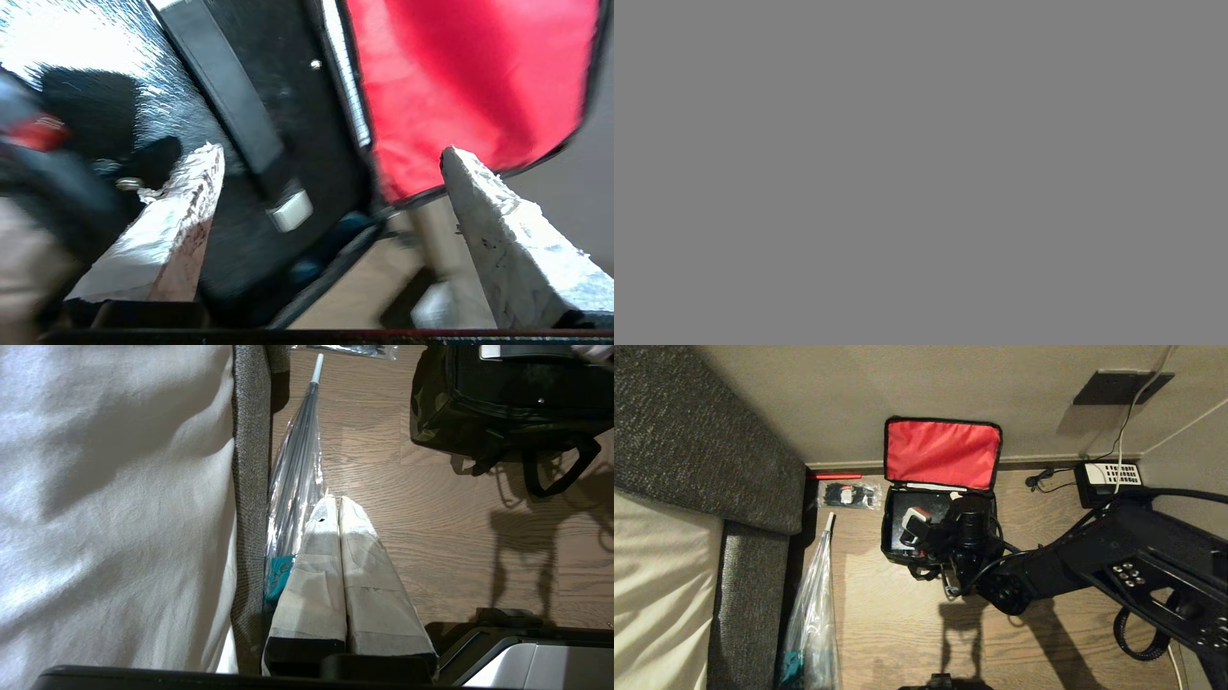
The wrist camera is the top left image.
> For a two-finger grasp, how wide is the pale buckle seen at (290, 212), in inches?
It's about 1.3 in across.
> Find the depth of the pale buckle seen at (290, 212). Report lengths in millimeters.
It's roughly 246 mm from the lens.
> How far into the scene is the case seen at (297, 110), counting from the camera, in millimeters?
Roughly 235 mm from the viewpoint.
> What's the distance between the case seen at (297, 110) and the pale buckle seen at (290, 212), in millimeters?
It's about 79 mm.
